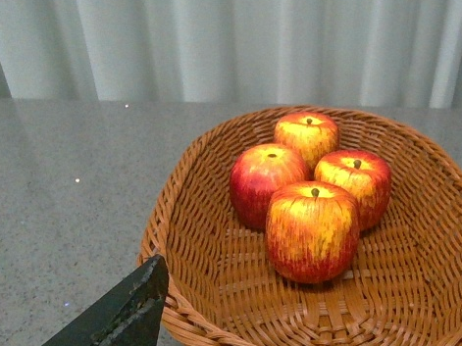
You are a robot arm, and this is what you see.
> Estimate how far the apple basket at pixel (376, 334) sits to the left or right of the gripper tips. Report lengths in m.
right 0.05 m
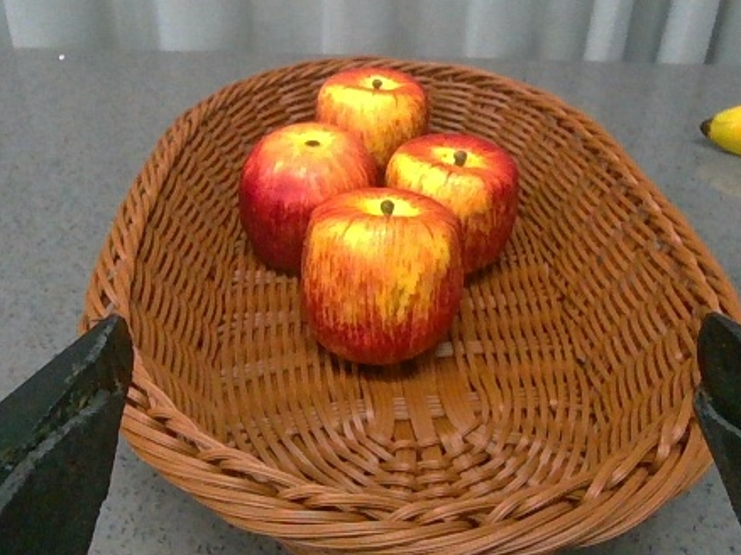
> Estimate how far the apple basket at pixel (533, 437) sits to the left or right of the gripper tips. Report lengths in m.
right 0.06 m
